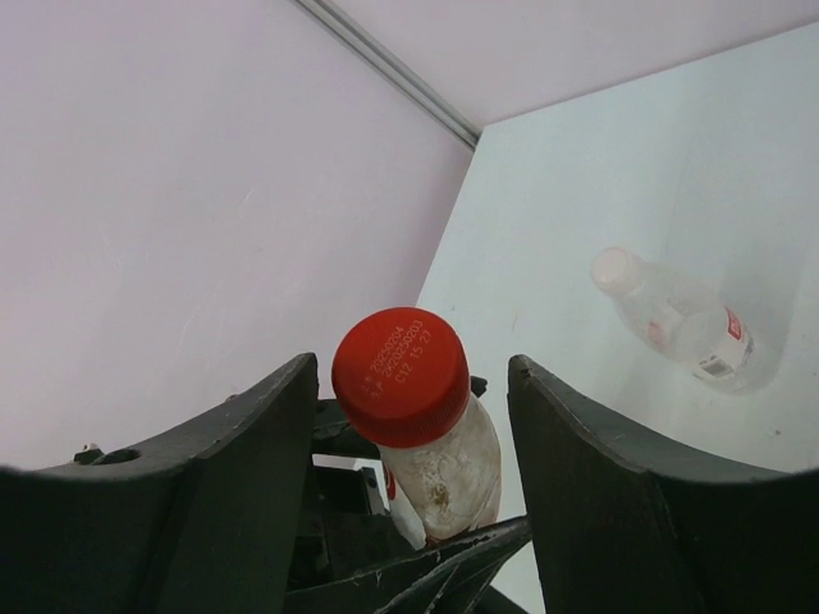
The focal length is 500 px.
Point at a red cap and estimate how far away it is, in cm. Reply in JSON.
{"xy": [399, 365], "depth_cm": 14.3}
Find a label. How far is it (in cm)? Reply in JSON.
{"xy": [730, 354], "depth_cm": 39.4}
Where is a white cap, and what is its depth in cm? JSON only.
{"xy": [618, 267], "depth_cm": 33.6}
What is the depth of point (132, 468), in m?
0.07
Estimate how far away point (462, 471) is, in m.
0.18
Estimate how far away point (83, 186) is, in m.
0.65
